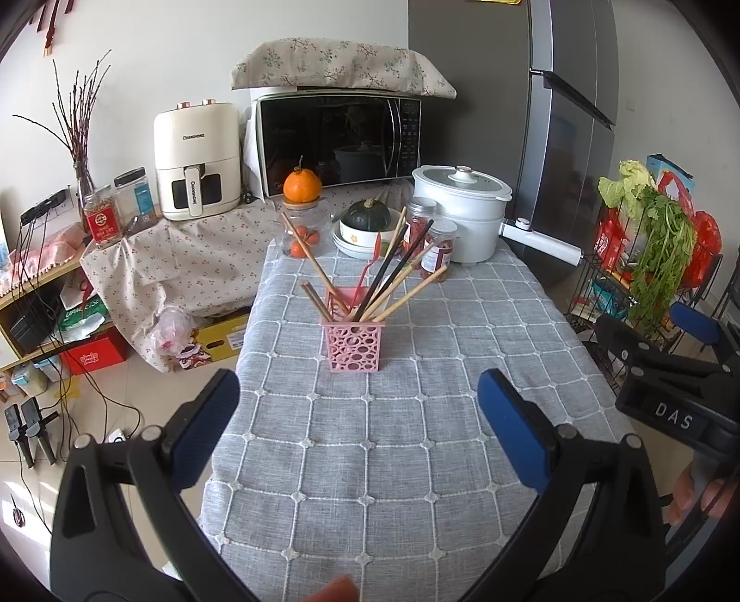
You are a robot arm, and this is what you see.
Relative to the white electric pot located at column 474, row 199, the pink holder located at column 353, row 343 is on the left in the image.
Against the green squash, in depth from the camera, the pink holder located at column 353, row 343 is closer.
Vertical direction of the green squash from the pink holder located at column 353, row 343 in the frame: up
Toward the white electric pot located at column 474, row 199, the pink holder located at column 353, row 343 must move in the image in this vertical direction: up.
